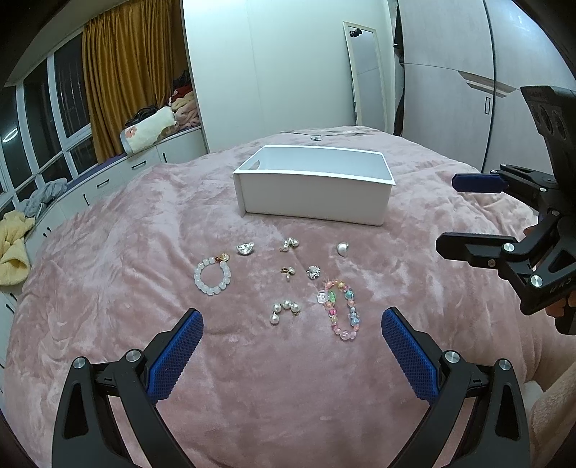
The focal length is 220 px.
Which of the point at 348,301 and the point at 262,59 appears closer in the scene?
the point at 348,301

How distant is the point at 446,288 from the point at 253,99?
1437 mm

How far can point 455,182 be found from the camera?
0.163 m

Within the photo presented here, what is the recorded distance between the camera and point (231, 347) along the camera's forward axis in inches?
9.38

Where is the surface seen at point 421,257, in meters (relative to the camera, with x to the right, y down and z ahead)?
(0.221, 0.016, 0.328)

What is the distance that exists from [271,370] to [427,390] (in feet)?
0.631

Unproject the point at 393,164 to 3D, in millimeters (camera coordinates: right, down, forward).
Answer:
(314, -255, 585)

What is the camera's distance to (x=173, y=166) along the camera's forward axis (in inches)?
27.84

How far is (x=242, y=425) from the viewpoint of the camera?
0.557ft

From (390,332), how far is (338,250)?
0.853 ft

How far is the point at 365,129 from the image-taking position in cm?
90.5

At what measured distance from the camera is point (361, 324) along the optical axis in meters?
0.254

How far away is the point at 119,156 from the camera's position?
51.51 inches

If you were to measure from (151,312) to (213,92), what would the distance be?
1312mm

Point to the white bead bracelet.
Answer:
(212,276)

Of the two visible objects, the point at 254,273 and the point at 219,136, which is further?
the point at 219,136

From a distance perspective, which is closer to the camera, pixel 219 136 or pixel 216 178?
pixel 216 178

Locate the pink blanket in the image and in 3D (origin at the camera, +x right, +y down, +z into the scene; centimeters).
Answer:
[144, 252], at (-25.6, 0.7, 32.9)

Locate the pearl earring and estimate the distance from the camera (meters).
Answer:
(287, 304), 0.271 meters

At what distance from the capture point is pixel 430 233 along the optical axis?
0.361 metres

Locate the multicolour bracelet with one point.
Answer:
(340,309)
